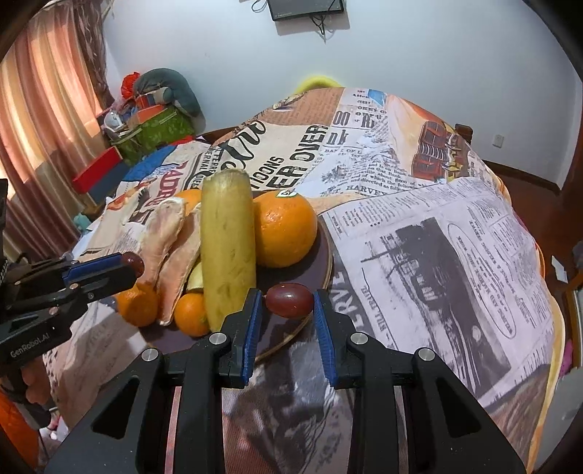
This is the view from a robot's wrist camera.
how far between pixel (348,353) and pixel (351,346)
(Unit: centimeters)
About 0.3 centimeters
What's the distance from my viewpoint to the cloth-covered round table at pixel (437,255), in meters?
About 0.168 meters
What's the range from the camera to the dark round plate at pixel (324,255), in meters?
About 0.178 meters
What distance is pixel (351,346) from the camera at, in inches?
About 2.9 inches
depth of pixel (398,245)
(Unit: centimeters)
About 18.1 centimeters
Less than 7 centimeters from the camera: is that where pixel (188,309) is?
No
